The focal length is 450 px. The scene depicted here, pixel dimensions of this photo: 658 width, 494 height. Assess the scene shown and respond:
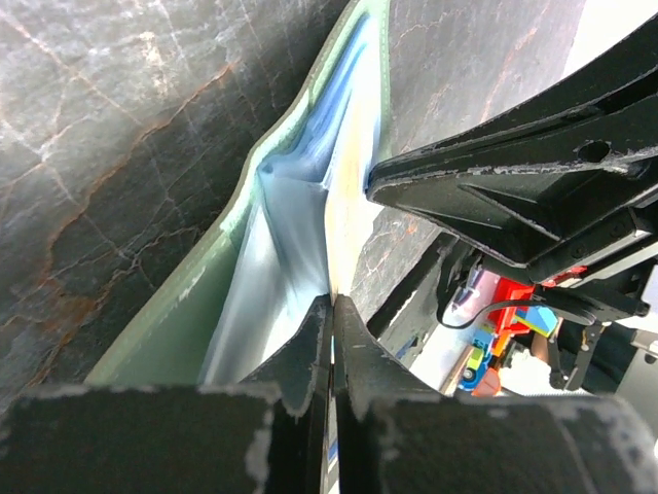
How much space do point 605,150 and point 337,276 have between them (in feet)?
0.324

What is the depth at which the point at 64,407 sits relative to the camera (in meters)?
0.033

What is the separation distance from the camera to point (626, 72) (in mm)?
146

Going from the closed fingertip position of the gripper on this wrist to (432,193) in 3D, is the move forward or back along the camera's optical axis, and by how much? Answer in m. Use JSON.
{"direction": "forward", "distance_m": 0.025}

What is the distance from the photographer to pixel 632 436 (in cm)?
3.1

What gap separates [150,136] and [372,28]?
0.080m

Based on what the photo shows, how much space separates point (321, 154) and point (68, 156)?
69 mm

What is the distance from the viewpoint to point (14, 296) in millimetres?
86

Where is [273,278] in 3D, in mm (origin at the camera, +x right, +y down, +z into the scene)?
(-18, 10, 146)

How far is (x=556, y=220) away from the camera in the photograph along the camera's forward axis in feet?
0.591

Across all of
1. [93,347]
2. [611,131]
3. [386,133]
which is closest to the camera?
[93,347]

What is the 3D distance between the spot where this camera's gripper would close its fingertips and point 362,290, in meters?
0.098

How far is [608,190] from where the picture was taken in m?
0.161

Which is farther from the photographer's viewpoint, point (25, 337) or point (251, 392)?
point (25, 337)

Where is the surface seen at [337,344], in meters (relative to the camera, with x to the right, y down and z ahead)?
(0.002, 0.022, 0.100)

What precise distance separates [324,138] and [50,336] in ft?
0.286

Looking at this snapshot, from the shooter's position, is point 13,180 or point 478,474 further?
point 13,180

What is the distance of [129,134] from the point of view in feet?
0.307

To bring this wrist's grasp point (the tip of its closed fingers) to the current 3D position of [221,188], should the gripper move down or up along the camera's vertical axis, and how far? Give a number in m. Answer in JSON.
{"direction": "up", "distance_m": 0.035}

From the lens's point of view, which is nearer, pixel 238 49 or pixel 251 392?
pixel 251 392

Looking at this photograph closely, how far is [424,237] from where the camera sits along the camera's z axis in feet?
1.003

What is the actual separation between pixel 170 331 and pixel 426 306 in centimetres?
29.9

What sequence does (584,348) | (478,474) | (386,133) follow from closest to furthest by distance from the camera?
(478,474)
(386,133)
(584,348)

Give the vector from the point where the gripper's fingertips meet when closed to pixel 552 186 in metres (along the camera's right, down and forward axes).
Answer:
(0.086, -0.043, 0.023)

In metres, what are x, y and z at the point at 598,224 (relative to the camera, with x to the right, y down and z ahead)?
(0.104, -0.008, 0.168)

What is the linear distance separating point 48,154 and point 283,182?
5.8 centimetres

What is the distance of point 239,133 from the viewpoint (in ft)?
0.394
